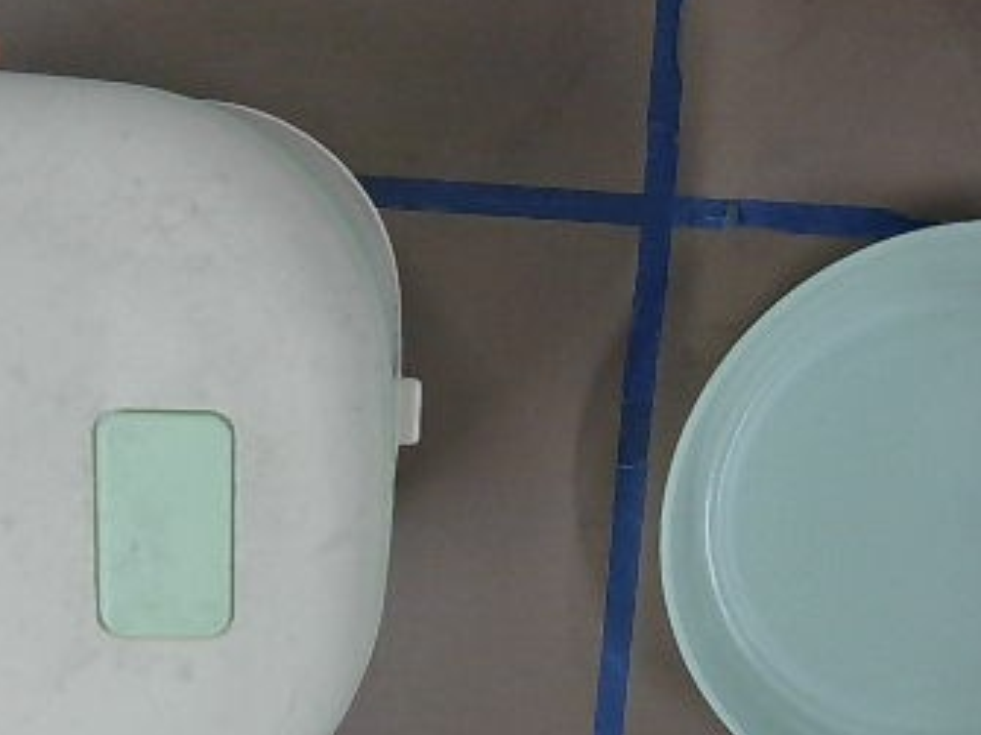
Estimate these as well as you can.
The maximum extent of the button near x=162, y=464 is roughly four centimetres.
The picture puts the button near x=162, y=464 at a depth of twenty-six centimetres.
